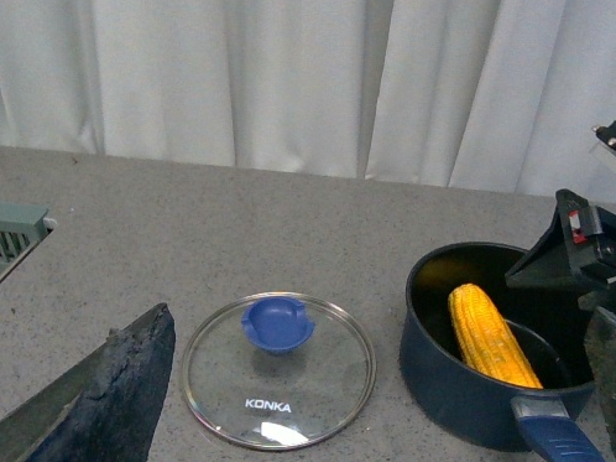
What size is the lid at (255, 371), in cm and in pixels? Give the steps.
Actual size ≈ 16.7 cm
Endpoints: (182, 371), (375, 371)
Size in the image = 375 − 182 = 193 px
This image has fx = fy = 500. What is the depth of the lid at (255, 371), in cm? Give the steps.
Depth = focal length × actual size / size in the image = 500 × 16.7 / 193 = 43.3 cm
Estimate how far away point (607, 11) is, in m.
0.59
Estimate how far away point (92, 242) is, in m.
0.58
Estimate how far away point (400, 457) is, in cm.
37.2
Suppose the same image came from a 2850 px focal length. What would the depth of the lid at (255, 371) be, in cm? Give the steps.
Depth = focal length × actual size / size in the image = 2850 × 16.7 / 193 = 246.6 cm
